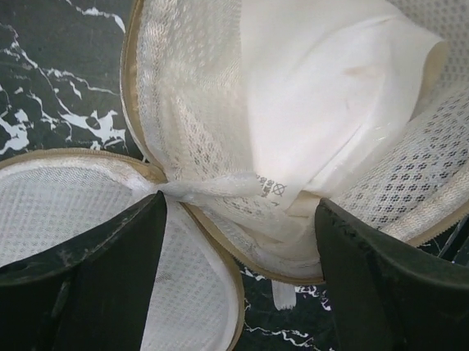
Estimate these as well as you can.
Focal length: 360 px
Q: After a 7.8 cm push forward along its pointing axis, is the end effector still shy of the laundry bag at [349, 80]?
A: No.
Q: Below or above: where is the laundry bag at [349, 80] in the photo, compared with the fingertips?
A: Above.
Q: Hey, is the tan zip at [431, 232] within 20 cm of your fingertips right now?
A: Yes.
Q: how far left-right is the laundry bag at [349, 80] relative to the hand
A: Right 5.3 cm.
